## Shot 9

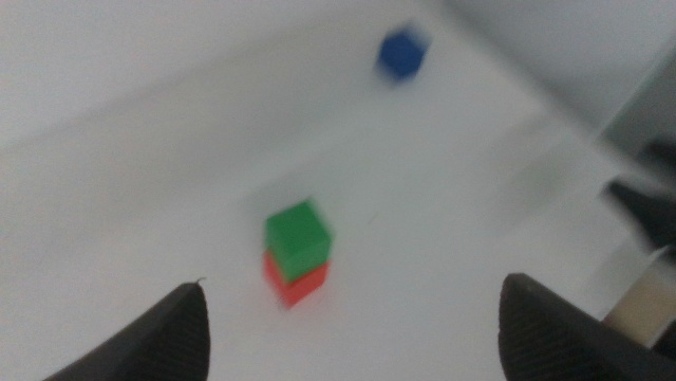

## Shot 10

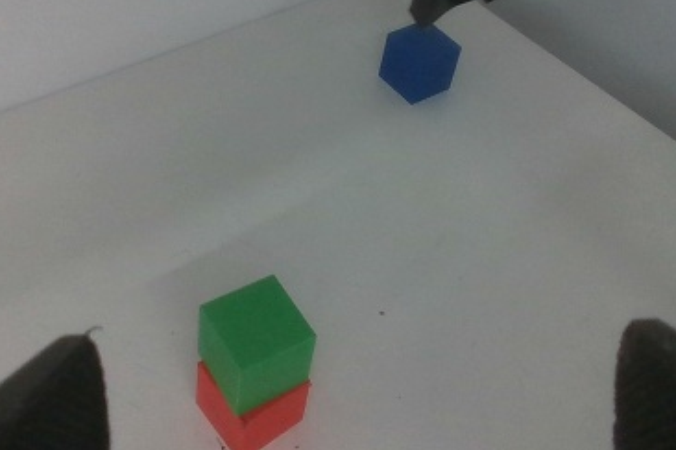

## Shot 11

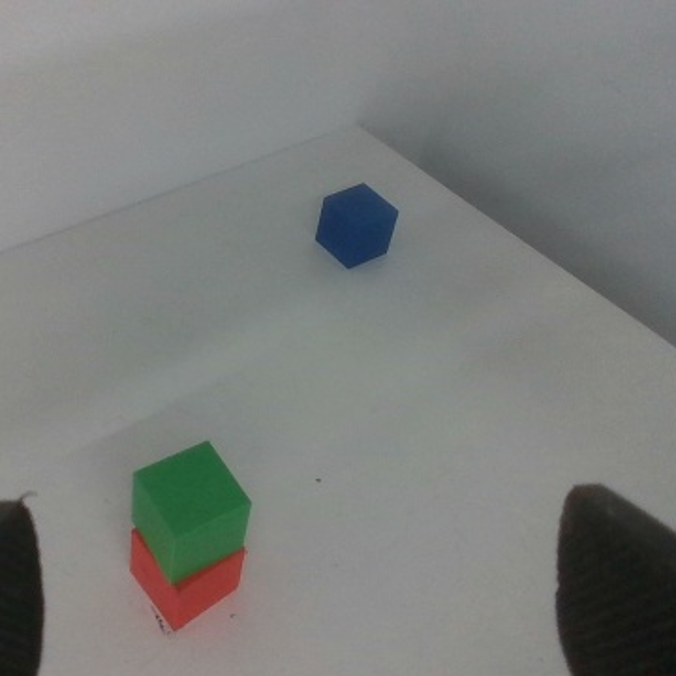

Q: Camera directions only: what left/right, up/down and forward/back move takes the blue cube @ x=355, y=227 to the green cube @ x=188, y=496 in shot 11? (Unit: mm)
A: 121 left, 185 down, 283 back
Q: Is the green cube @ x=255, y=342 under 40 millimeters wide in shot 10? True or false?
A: False
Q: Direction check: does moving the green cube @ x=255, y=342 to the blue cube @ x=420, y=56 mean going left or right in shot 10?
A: right
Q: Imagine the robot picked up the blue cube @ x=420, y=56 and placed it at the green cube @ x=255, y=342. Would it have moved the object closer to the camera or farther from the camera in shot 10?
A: closer
